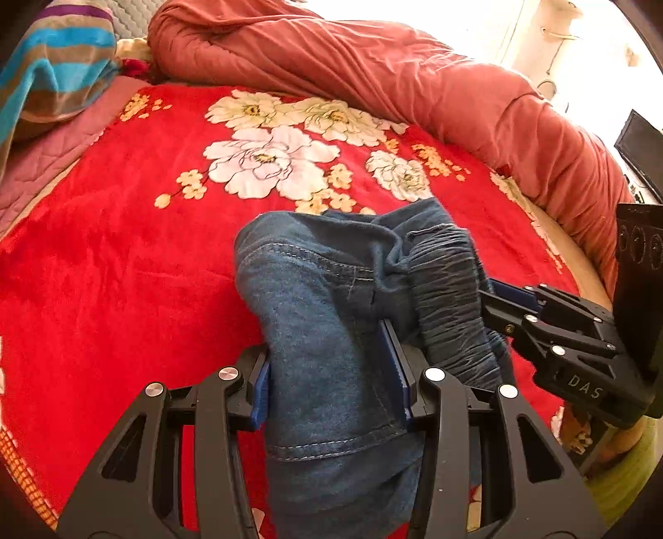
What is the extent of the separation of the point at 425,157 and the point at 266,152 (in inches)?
10.58

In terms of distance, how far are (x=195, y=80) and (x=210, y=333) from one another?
1.824 feet

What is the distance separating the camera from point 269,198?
23.5 centimetres

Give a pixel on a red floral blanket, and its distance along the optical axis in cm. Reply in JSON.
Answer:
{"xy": [124, 257], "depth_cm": 15.9}

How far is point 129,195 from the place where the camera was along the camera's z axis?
192mm

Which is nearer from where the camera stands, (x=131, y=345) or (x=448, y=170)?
(x=131, y=345)

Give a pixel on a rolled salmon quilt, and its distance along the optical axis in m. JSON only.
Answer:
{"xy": [373, 66], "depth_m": 0.390}

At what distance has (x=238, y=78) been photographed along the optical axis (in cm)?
40.2

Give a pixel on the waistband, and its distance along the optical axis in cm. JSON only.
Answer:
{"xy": [448, 299], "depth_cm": 12.0}

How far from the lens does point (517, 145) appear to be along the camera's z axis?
0.454 metres

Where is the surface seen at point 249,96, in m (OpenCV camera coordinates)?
(-0.146, -0.301, 0.366)

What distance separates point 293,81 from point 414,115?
0.841 ft

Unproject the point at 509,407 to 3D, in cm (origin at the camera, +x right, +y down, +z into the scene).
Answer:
(5.4, 4.3, 5.4)

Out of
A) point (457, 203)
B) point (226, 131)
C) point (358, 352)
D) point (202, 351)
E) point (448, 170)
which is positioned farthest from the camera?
point (448, 170)

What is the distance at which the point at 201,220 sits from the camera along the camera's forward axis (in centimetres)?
19.9

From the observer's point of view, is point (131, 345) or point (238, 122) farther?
point (238, 122)

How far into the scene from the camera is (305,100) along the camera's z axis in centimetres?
39.9

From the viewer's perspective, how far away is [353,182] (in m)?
0.286

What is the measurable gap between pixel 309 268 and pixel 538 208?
709 millimetres

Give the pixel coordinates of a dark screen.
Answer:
(640, 154)

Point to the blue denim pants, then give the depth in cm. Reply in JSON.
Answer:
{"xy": [323, 315], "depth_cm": 11.4}

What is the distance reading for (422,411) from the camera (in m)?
0.063
